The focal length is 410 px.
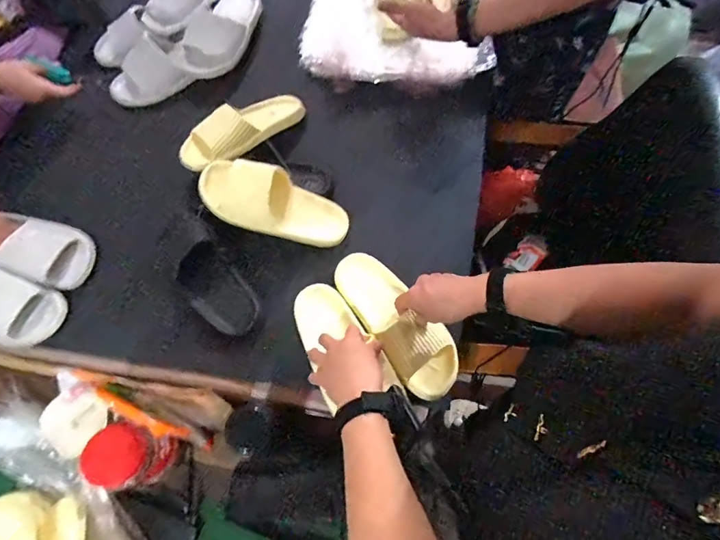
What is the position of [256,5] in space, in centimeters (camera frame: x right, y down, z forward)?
(-22.3, -58.3, 92.7)

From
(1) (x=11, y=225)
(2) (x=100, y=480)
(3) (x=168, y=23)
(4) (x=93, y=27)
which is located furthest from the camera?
(4) (x=93, y=27)

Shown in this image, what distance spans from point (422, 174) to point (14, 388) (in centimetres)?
95.1

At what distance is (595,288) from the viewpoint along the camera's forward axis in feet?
1.406

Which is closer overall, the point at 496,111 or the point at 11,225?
the point at 11,225

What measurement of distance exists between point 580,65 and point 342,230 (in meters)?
0.645

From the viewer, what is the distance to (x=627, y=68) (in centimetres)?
138.9

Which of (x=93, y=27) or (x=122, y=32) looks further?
(x=93, y=27)

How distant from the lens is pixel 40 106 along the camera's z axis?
0.848 m

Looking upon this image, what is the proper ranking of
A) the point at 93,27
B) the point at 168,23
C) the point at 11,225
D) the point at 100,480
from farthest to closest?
the point at 93,27 > the point at 168,23 > the point at 11,225 > the point at 100,480

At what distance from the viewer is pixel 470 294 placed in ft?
1.717

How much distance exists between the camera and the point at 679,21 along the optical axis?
1301 millimetres

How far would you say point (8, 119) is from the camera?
0.831 metres

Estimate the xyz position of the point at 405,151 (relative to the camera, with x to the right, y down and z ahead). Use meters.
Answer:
(0.113, -0.285, 0.987)

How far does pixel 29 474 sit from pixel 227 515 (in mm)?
334

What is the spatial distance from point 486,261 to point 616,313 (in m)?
0.558

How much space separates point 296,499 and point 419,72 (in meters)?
0.810

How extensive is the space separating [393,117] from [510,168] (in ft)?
1.164

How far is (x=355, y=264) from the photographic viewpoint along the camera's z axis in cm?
69.3

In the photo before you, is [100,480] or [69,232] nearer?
[100,480]

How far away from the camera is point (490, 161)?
1019 mm

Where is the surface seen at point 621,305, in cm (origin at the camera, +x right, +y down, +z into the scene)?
(26.9, 3.6, 40.5)

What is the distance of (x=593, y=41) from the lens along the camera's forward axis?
30.71 inches
